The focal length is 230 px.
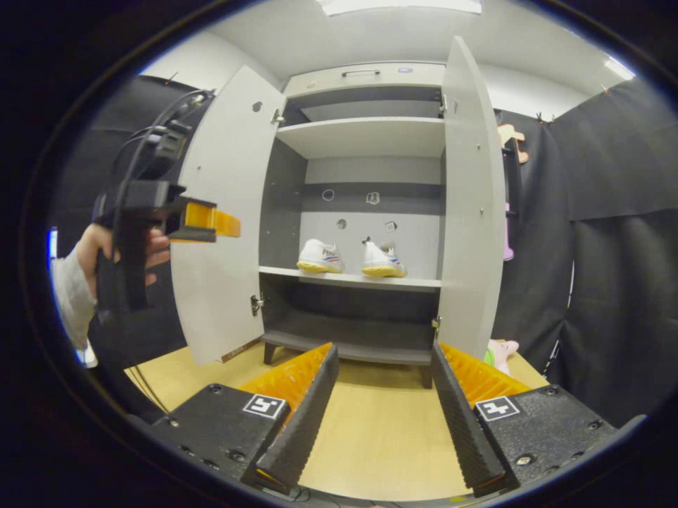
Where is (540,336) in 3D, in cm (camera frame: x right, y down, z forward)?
(98.9, 48.6, 72.2)

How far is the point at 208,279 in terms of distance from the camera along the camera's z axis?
408mm

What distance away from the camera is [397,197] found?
2.410ft

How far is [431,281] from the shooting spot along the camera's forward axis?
16.73 inches

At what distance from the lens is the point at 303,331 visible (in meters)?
0.58

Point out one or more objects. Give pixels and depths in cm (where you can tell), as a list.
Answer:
- floor [383,437]
- shelf [354,279]: 48.6 cm

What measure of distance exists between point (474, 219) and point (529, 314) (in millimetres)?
952

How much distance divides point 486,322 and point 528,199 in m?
0.98

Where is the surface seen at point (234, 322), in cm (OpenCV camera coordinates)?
(-25.1, 17.4, 46.8)

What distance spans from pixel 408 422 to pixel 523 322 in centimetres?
86.6

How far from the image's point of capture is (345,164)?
0.79 meters

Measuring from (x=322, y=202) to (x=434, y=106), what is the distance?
54.9 centimetres

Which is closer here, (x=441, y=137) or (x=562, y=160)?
(x=441, y=137)

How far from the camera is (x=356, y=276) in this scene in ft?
1.59

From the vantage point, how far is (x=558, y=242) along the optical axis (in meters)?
0.69

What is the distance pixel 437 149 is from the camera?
0.60 meters

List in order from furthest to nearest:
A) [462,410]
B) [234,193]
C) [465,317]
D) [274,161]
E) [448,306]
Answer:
[274,161]
[234,193]
[448,306]
[465,317]
[462,410]

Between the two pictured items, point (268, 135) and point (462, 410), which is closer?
point (462, 410)
